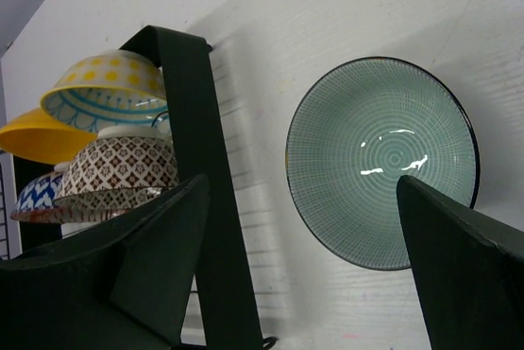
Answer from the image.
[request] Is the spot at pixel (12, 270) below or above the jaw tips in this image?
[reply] Below
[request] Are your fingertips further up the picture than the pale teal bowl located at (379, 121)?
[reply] No
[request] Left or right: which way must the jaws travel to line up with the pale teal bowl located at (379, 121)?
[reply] Right
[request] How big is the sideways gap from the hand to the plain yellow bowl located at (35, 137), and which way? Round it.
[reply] 29cm to the left
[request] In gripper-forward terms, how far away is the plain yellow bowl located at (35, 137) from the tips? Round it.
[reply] 17cm
